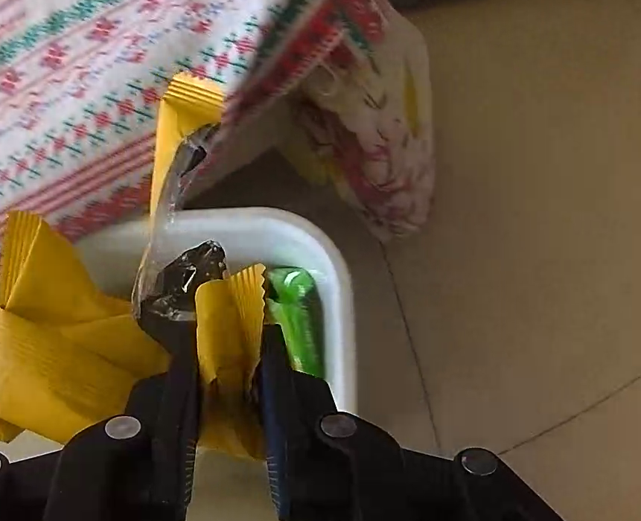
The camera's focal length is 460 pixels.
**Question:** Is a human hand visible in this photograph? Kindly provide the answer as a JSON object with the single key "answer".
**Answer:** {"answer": "no"}

**Question:** Find the distance between the crumpled yellow wrapper @ [228, 333] and the camera. Report lengths in inches.
**Answer:** 4.2 inches

**Question:** is the camera less than 49 inches away from point [603, 134]
**Answer:** Yes

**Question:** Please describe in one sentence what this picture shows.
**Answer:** A black two-fingered gripper is positioned around a yellow wrapper above a white container holding other packaging, beside a patterned cloth and a tiled floor.

**Question:** Given point [20, 193] and point [514, 438], return the one farther from the camera.
**Answer:** Point [514, 438]

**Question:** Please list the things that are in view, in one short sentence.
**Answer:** In view are a black gripper, yellow wrappers, a green wrapper, clear and dark plastic, a white container, patterned fabric and a tiled floor.

